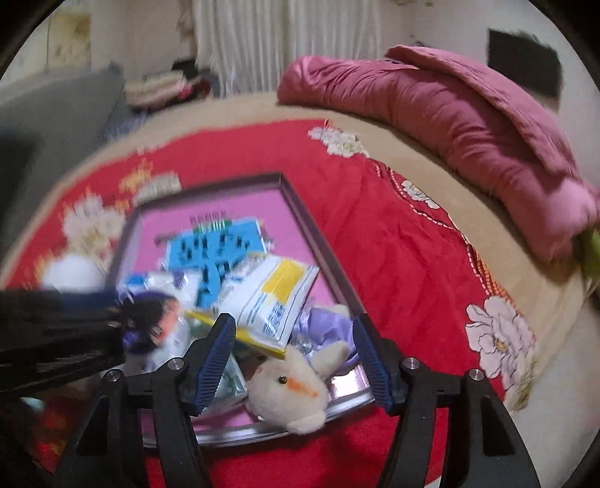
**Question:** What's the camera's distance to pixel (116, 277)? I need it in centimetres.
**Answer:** around 19.5 cm

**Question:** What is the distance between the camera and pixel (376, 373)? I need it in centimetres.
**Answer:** around 7.9 cm

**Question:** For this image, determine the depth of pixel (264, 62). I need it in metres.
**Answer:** around 1.917 m

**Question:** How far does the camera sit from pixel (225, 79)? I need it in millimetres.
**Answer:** around 1952 mm

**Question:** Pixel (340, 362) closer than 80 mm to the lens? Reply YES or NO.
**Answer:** NO

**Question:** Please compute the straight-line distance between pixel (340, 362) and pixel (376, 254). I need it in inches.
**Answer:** around 5.5 in

